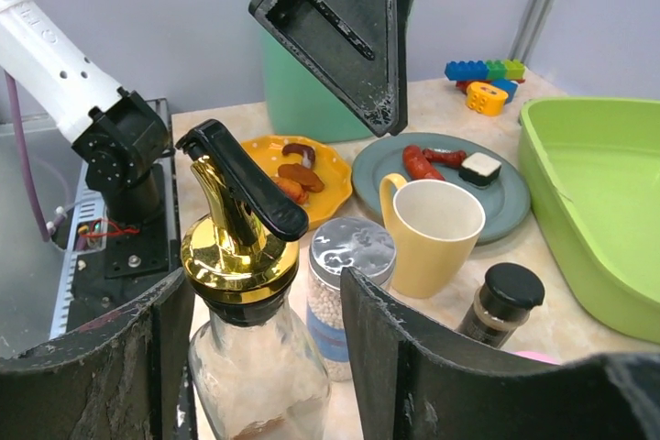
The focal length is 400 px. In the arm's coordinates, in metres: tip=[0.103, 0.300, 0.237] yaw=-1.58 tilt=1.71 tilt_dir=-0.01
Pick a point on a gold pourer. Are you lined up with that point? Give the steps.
Gold pourer: pixel (241, 247)
Spot straight below the gripper: below the picture
Error right in the picture ≈ -0.006 m
Error up in the picture ≈ -0.021 m, after correcting for the viewing angle (in raw pixels, the point is above the landing spot)
Picture right, in the arm's axes = (cos(yaw), sin(yaw)) = (cos(-1.58), sin(-1.58)) = (-0.009, -1.000)
Picture up, in the arm's axes = (-sin(yaw), cos(yaw)) = (1.000, -0.009)
Move = error right × picture right + error up × picture up = -0.006 × (-0.009, -1.000) + (-0.021) × (1.000, -0.009) = (-0.021, 0.006) m
New position = tip + move = (0.103, 0.300) + (-0.021, 0.006) = (0.082, 0.306) m
Distance to move = √((-0.021)² + 0.006²) = 0.022 m
Lined up (within 0.02 m)? 0.022 ≥ 0.02, so no
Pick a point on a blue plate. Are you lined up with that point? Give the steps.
Blue plate: pixel (505, 201)
Spot straight below the gripper: below the picture
Error right in the picture ≈ 0.288 m
Error up in the picture ≈ 0.284 m
Picture right, in the arm's axes = (cos(yaw), sin(yaw)) = (cos(-1.58), sin(-1.58)) = (-0.009, -1.000)
Picture up, in the arm's axes = (-sin(yaw), cos(yaw)) = (1.000, -0.009)
Move = error right × picture right + error up × picture up = 0.288 × (-0.009, -1.000) + 0.284 × (1.000, -0.009) = (0.281, -0.291) m
New position = tip + move = (0.103, 0.300) + (0.281, -0.291) = (0.384, 0.009) m
Distance to move = √(0.281² + (-0.291)²) = 0.405 m
Lined up (within 0.02 m)? 0.405 ≥ 0.02, so no
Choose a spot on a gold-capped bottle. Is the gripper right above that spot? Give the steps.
Gold-capped bottle: pixel (259, 376)
Spot straight below the gripper: below the picture
Error right in the picture ≈ -0.004 m
Error up in the picture ≈ -0.027 m, after correcting for the viewing angle (in raw pixels, the point is above the landing spot)
Picture right, in the arm's axes = (cos(yaw), sin(yaw)) = (cos(-1.58), sin(-1.58)) = (-0.009, -1.000)
Picture up, in the arm's axes = (-sin(yaw), cos(yaw)) = (1.000, -0.009)
Move = error right × picture right + error up × picture up = -0.004 × (-0.009, -1.000) + (-0.027) × (1.000, -0.009) = (-0.027, 0.004) m
New position = tip + move = (0.103, 0.300) + (-0.027, 0.004) = (0.076, 0.304) m
Distance to move = √((-0.027)² + 0.004²) = 0.027 m
Lined up (within 0.02 m)? 0.027 ≥ 0.02, so no
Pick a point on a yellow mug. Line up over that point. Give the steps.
Yellow mug: pixel (433, 211)
Spot straight below the gripper: below the picture
Error right in the picture ≈ 0.159 m
Error up in the picture ≈ 0.203 m
Picture right, in the arm's axes = (cos(yaw), sin(yaw)) = (cos(-1.58), sin(-1.58)) = (-0.009, -1.000)
Picture up, in the arm's axes = (-sin(yaw), cos(yaw)) = (1.000, -0.009)
Move = error right × picture right + error up × picture up = 0.159 × (-0.009, -1.000) + 0.203 × (1.000, -0.009) = (0.202, -0.161) m
New position = tip + move = (0.103, 0.300) + (0.202, -0.161) = (0.305, 0.139) m
Distance to move = √(0.202² + (-0.161)²) = 0.258 m
Lined up before the move (within 0.02 m)? 0.258 ≥ 0.02, so no
